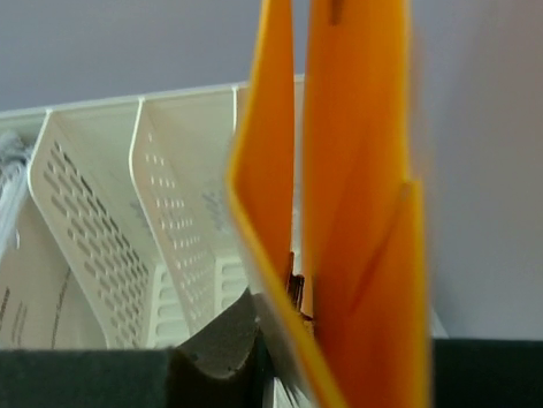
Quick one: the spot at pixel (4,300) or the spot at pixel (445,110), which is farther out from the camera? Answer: the spot at pixel (445,110)
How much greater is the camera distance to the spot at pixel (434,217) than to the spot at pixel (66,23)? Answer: 99mm
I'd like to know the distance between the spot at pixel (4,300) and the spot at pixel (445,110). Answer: 382mm
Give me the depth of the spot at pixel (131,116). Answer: 403mm
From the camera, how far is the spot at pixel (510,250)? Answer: 362mm
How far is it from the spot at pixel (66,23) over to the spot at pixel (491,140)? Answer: 362mm
